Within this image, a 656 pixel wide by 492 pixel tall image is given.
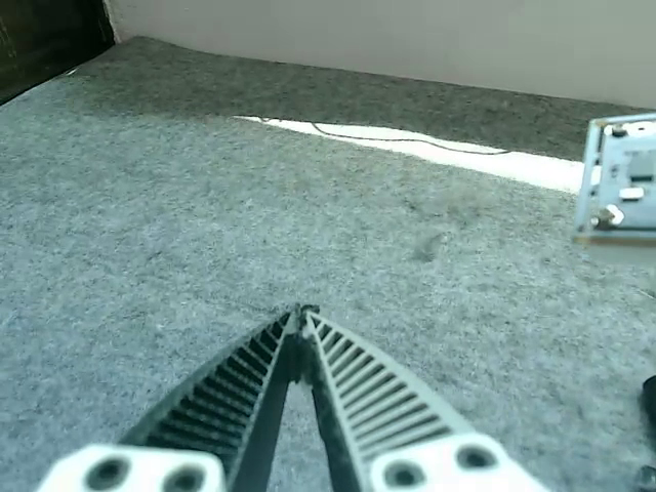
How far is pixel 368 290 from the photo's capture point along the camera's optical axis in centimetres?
25.6

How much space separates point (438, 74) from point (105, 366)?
0.368 metres

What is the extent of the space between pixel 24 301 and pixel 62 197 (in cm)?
9.8

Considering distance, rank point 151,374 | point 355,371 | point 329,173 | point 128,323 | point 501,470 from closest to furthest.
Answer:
point 501,470
point 355,371
point 151,374
point 128,323
point 329,173

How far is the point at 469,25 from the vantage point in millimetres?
397

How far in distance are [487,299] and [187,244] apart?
18.2cm

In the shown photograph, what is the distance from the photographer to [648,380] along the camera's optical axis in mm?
201

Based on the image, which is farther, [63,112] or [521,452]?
[63,112]

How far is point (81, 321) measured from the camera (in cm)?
25.2

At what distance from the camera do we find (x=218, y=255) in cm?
28.2

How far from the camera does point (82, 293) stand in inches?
10.48

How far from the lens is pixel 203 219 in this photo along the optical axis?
308 mm

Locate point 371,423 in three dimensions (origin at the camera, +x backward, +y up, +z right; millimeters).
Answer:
(-86, -33, 8)

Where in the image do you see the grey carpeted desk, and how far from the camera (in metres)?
(154, 204), 0.322 metres

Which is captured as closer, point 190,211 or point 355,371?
point 355,371

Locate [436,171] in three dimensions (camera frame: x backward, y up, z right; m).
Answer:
(-0.333, 0.053, 0.078)

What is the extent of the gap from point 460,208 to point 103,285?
0.225 metres

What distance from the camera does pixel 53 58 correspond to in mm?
502
